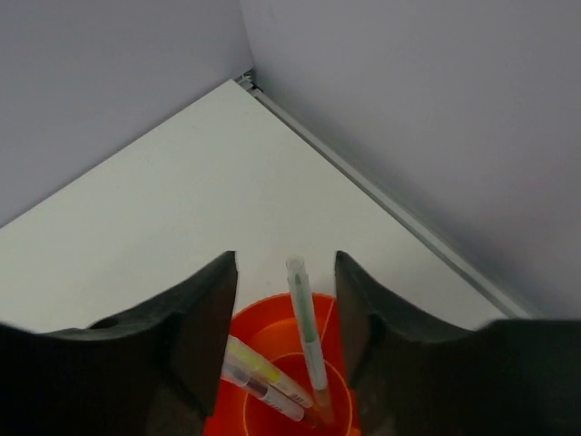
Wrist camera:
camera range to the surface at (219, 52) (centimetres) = 46.7
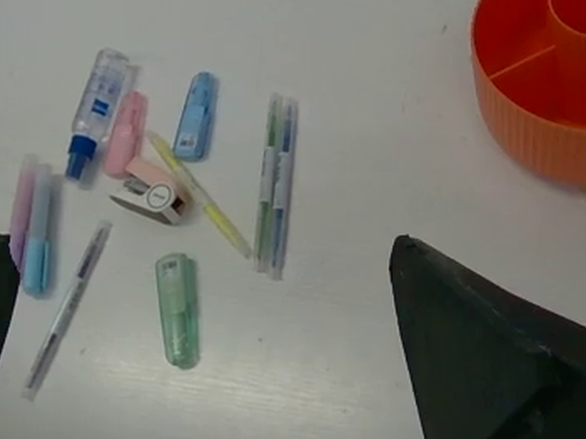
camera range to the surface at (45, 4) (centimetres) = 67.8
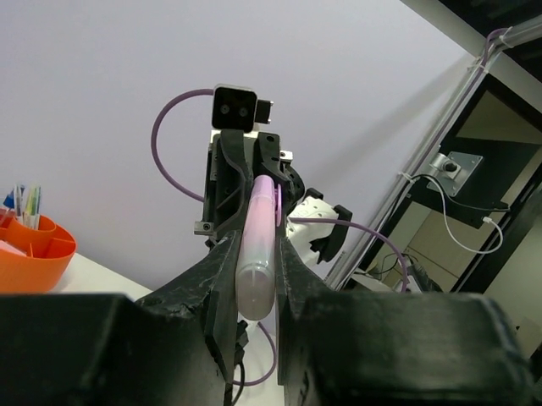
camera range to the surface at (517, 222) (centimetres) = 371.4
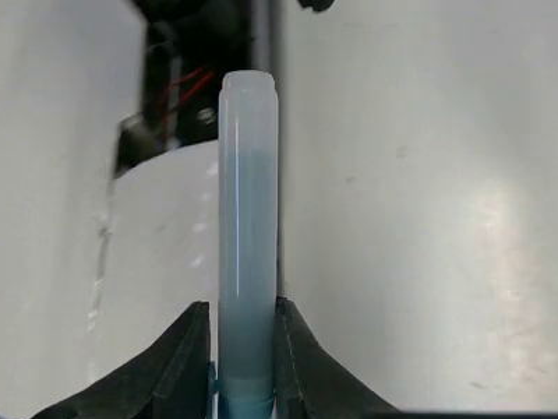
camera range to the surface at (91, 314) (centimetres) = 41.7
